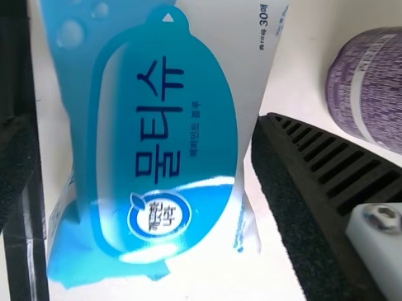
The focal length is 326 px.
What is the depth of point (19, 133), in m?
0.11
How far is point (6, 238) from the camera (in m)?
0.15
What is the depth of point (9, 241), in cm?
15.5
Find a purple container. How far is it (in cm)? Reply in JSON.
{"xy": [389, 91], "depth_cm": 12.4}
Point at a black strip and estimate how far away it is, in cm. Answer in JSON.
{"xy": [5, 62], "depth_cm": 14.0}
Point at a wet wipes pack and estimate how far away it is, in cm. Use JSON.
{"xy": [162, 95], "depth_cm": 9.9}
